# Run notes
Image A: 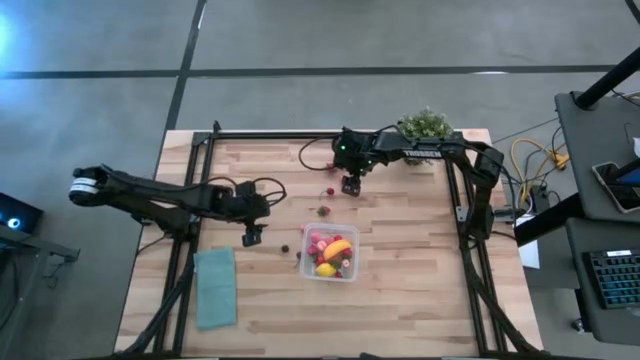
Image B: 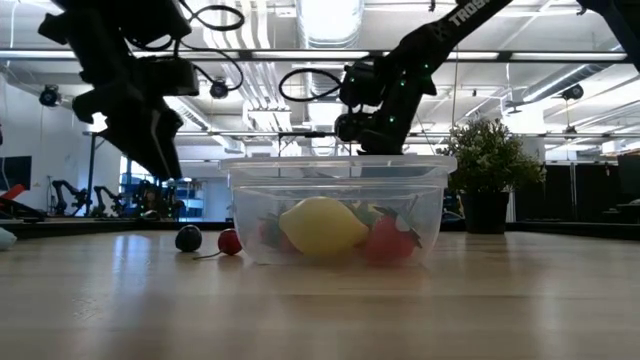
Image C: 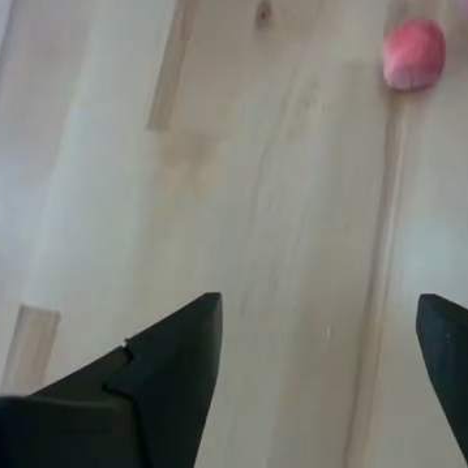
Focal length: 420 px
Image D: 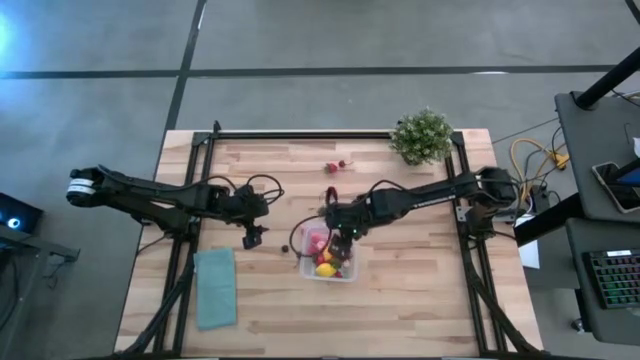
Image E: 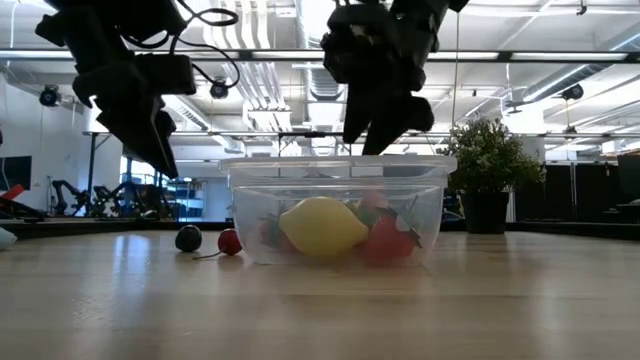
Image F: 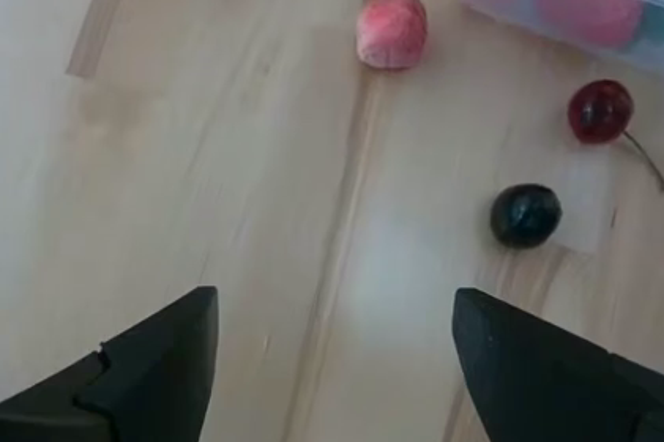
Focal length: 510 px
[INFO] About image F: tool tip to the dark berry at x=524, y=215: 103 millimetres
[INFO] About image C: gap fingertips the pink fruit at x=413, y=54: 125 millimetres
